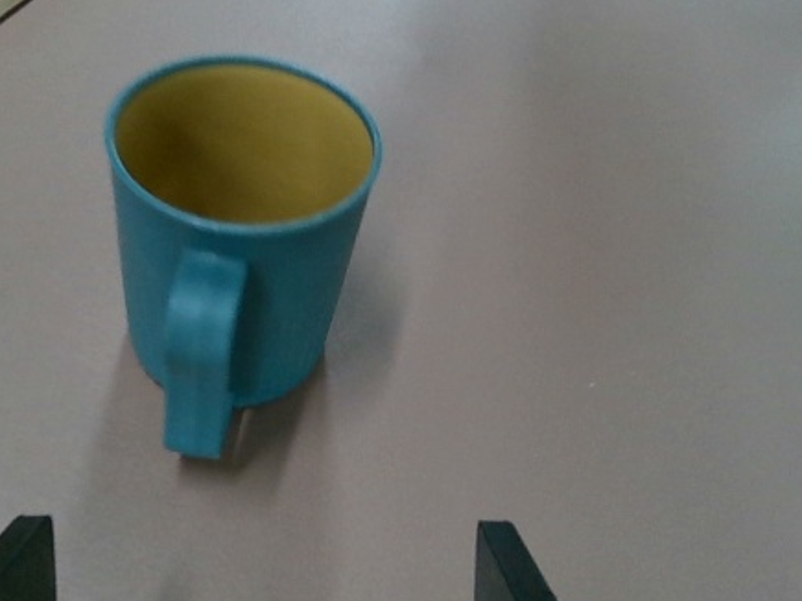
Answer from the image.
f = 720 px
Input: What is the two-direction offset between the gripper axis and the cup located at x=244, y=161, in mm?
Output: Move 15 millimeters left and 90 millimeters up.
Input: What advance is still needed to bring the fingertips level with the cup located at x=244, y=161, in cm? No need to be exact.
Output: 10 centimeters more.
